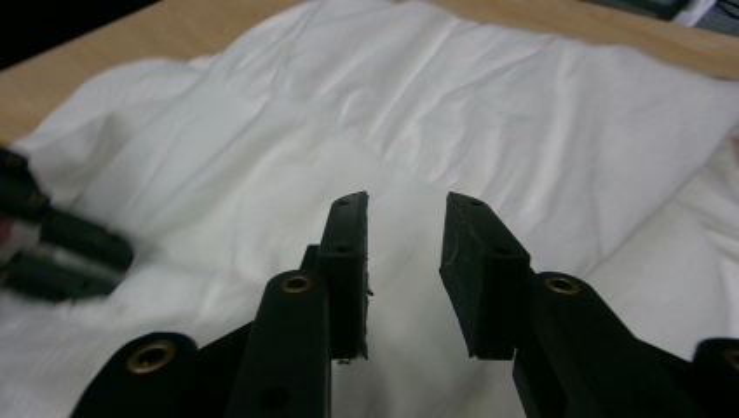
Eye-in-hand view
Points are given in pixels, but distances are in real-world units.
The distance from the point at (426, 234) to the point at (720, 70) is 268 mm.
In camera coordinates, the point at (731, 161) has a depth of 230 mm.
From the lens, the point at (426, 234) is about 211 mm away.
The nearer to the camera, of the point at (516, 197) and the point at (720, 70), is the point at (516, 197).
